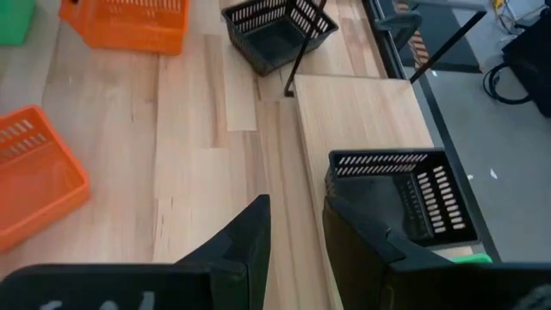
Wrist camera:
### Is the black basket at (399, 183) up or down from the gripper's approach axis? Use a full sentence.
In the tool frame, pointing straight at the black basket at (399, 183) requires the gripper to move down.

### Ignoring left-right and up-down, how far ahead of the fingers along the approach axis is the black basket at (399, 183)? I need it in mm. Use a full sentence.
In the pointing direction, the distance still to close between the jaws and the black basket at (399, 183) is 238 mm.

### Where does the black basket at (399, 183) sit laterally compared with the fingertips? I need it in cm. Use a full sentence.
Laterally, the black basket at (399, 183) lies away from the gripper tips by 15.4 cm to the right.

